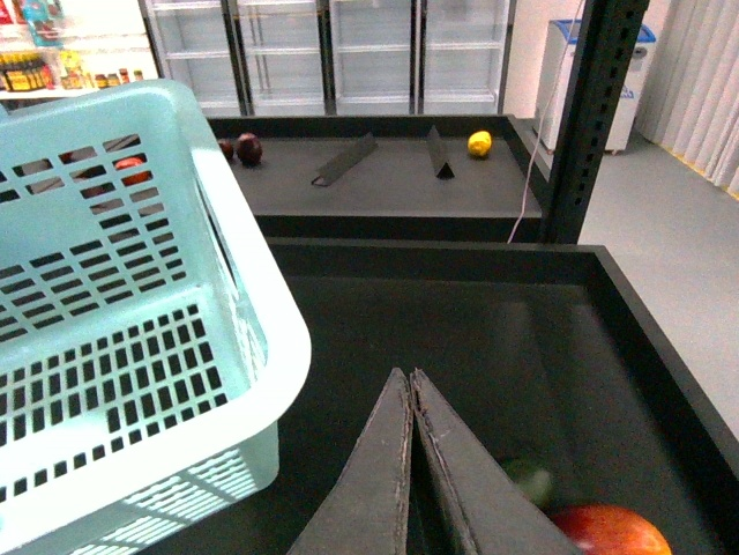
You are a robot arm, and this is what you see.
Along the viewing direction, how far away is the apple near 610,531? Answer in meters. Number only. 0.423
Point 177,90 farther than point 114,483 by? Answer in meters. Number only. 0.168
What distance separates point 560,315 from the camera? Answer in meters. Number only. 0.771
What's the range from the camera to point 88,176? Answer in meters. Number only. 0.362
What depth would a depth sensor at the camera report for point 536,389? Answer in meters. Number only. 0.638
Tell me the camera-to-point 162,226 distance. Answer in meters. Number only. 0.402
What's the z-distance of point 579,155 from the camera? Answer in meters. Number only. 0.737
